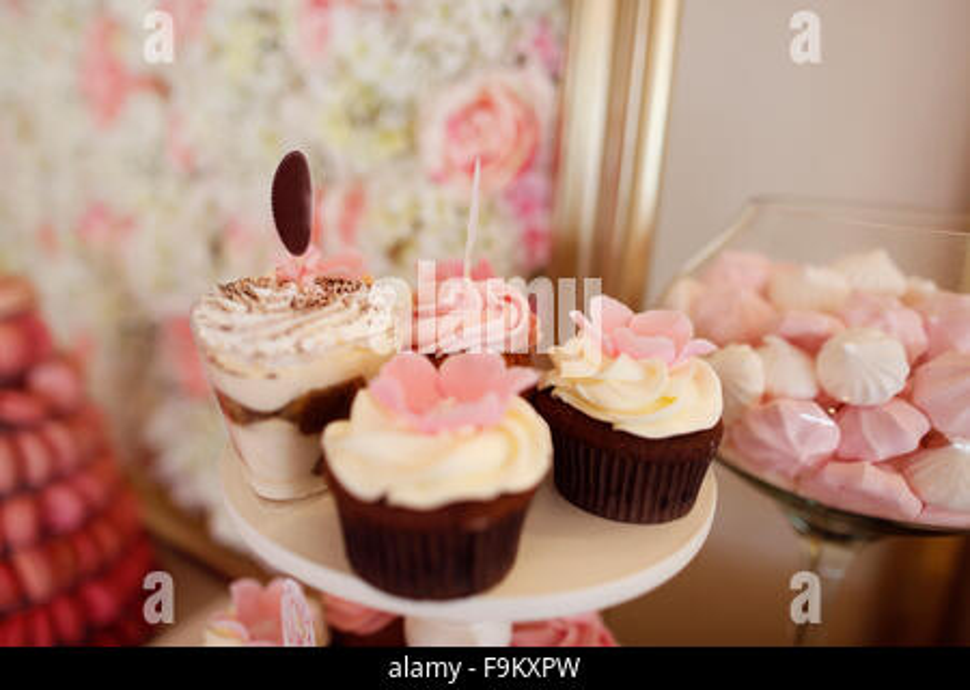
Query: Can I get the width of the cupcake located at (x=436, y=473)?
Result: 7.4 centimeters.
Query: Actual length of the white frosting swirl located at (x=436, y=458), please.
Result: 6.6 centimeters.
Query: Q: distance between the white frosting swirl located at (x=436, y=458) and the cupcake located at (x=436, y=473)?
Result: 0.6 centimeters.
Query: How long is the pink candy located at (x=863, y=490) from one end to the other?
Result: 4.4 centimeters.
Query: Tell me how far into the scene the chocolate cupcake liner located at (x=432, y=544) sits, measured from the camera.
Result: 25.8 centimeters.
